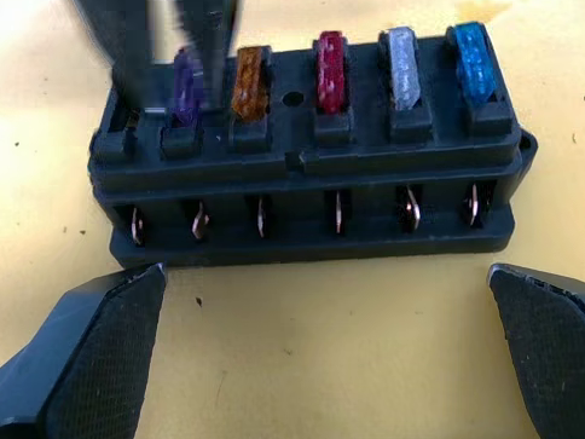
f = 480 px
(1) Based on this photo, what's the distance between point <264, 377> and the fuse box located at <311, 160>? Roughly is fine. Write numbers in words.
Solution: five centimetres
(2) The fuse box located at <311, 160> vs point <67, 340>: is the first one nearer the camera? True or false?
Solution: false
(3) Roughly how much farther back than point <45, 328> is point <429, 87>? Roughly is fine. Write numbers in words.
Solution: four centimetres
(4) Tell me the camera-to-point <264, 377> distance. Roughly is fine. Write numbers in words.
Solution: ten centimetres
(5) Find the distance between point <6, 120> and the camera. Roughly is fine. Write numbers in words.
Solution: sixteen centimetres
